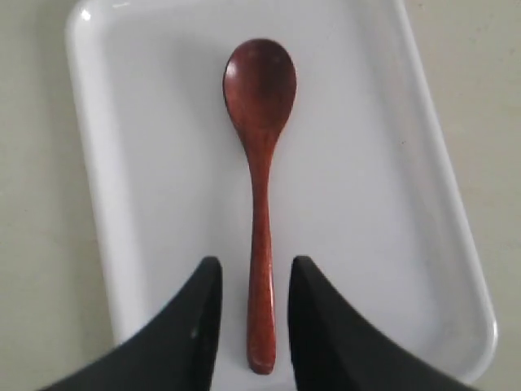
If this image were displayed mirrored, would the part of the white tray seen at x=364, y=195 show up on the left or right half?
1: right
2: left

2

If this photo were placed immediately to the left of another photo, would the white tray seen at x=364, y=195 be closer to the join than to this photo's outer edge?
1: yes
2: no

1

